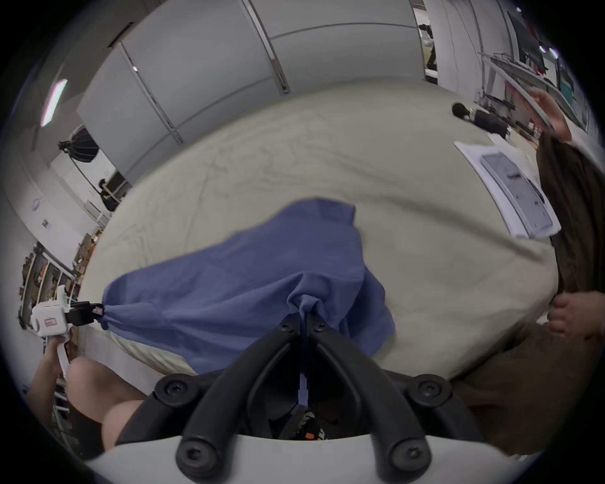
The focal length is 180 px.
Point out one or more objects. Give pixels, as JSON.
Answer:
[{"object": "cloth bunches", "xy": [306, 301]}]

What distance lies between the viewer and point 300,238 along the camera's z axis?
187 millimetres

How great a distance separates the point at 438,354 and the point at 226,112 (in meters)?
1.67

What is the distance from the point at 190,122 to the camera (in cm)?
109.1

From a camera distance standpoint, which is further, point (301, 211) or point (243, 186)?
point (243, 186)

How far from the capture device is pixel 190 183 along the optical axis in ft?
1.28

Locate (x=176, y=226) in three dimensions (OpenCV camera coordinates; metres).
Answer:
(-0.249, -0.033, 0.301)

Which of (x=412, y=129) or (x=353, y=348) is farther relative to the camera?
(x=412, y=129)

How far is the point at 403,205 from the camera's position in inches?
7.26

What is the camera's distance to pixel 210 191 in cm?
32.5

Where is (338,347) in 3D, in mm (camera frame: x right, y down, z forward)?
(16, 46, 70)

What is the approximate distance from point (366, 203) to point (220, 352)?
0.745 ft

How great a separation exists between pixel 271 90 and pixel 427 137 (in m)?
1.30

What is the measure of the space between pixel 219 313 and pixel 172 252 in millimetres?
193

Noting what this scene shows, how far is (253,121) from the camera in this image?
20.93 inches

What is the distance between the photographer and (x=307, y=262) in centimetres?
16.6

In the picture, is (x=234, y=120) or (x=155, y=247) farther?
(x=234, y=120)

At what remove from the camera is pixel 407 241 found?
16.2 centimetres
